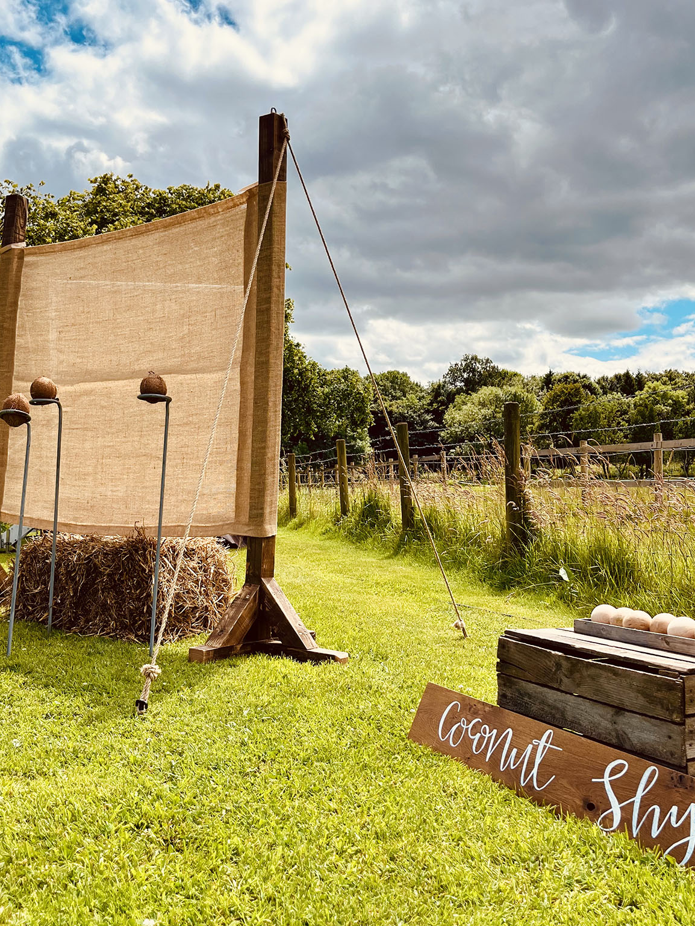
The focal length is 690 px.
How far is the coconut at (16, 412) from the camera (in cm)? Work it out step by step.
Opposite edges: (15, 393), (15, 427)
Real size ≈ 19.5 cm
Size in the image = 427 - 393 = 34 px
Depth = focal length × real size / size in the image = 690 × 19.5 / 34 = 395.7 cm
